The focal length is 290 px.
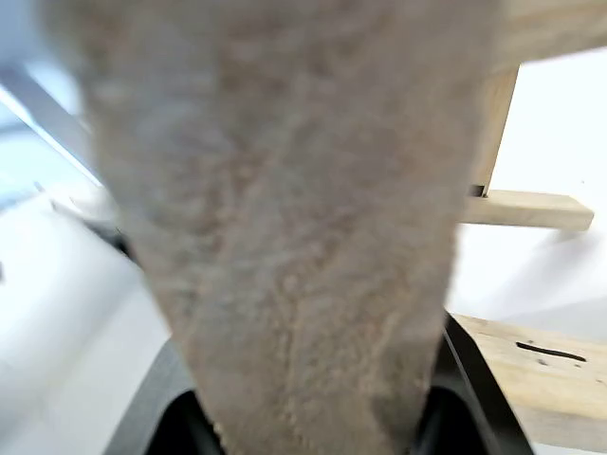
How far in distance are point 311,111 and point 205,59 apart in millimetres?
28

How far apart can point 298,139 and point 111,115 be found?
0.051 meters

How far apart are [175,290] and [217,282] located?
0.011 meters

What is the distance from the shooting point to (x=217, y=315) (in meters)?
0.070

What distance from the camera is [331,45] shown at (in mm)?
69

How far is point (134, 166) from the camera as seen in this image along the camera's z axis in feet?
0.219

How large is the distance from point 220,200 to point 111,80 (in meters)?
0.051

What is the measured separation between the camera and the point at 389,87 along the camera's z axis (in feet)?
0.246

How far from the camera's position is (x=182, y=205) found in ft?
0.204

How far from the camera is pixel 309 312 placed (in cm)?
8.1

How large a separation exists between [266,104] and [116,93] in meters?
0.045

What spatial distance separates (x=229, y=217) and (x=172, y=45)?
5.0 cm

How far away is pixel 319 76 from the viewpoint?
2.50 inches

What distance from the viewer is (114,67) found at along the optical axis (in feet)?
0.249

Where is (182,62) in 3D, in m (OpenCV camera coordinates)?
(-0.032, -0.044, 0.070)

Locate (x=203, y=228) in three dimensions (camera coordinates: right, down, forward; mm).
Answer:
(-23, -3, 61)

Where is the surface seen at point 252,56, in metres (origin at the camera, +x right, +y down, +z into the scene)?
(-0.013, -0.040, 0.063)

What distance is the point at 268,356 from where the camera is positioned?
0.273ft
